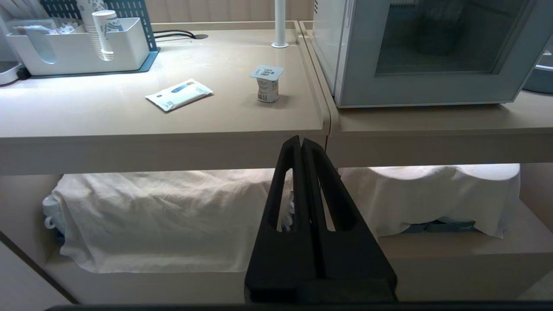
**Determine whether the point at column 33, row 188 is positioned farther from the camera than the point at column 527, row 110.**
yes

**I need to know which is nearer the camera, the point at column 381, row 102 or the point at column 224, row 295.**
point at column 381, row 102

**Could you figure out which of the point at column 150, row 164 and the point at column 289, row 77 is farther away?**
point at column 289, row 77

